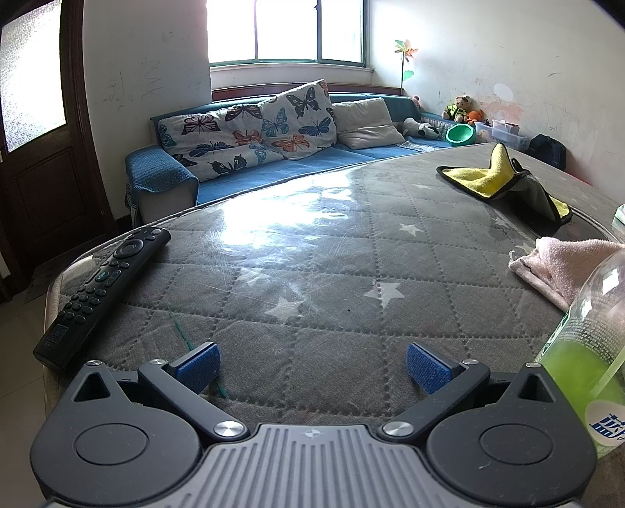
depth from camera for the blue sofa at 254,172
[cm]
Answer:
140.6 cm
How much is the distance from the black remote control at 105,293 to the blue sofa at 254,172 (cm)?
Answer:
136.8 cm
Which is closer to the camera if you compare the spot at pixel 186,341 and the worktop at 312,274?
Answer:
the spot at pixel 186,341
